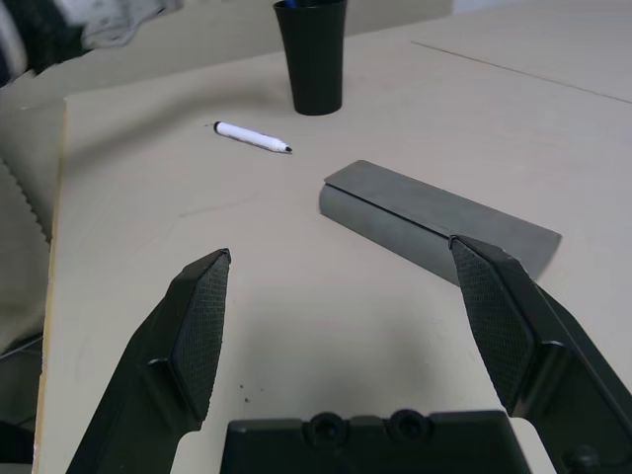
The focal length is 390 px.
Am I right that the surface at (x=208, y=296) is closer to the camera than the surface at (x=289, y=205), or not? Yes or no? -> Yes.
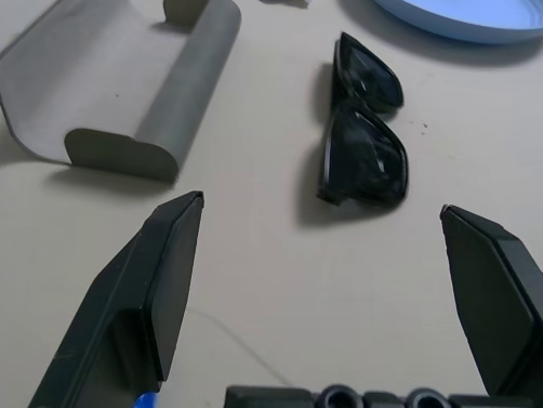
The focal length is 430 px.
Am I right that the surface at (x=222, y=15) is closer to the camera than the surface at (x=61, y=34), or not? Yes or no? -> No.
